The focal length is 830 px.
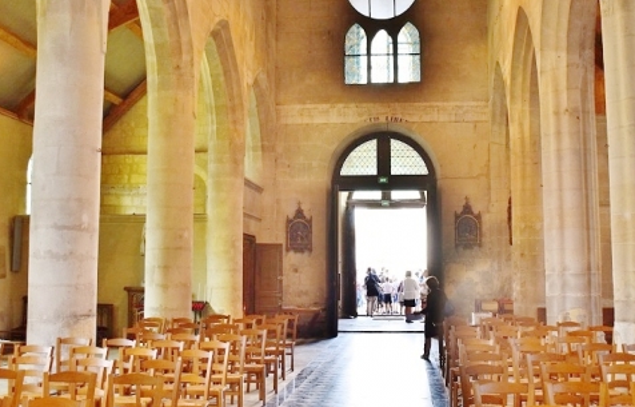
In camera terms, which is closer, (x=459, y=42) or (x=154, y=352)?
(x=154, y=352)

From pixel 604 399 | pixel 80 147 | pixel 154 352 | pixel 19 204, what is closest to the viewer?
pixel 604 399

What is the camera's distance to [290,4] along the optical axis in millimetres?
21859

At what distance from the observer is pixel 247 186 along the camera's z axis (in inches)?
774

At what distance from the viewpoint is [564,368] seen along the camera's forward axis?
5598mm

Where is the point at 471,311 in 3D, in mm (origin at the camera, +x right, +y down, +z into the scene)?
(3802, 2666, 20531)

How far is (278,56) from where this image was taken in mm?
21783

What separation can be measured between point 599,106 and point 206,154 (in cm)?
934

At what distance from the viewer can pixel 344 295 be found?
2645 cm

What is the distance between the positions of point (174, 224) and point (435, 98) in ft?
33.0

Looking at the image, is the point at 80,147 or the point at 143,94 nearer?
the point at 80,147

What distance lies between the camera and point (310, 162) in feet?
70.4

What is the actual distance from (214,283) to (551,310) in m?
7.03

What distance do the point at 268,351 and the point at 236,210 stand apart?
6365mm

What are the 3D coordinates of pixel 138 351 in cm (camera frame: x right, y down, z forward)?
(-151, 125, 702)

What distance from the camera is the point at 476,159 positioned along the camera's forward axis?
21.0 metres

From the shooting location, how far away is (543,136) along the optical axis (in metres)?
13.3

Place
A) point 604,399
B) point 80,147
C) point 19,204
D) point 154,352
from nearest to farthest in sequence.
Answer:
point 604,399, point 154,352, point 80,147, point 19,204

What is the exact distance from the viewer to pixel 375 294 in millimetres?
29181

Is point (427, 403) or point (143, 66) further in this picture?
point (143, 66)

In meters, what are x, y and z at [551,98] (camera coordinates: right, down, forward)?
(3.69, -1.66, 13.12)

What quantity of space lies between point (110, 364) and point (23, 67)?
12.8m

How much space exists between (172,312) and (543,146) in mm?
6494
